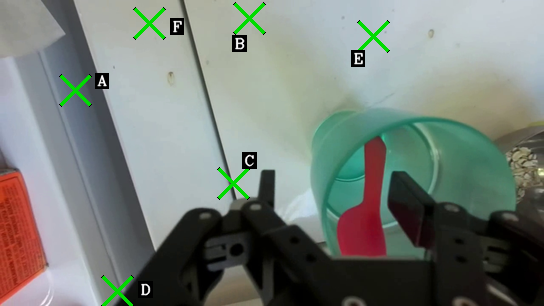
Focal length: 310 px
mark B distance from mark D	12 inches
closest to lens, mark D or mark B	Mark B
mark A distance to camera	12 inches
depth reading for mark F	10 inches
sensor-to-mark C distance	11 inches
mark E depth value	10 inches
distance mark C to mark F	6 inches
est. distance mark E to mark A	11 inches
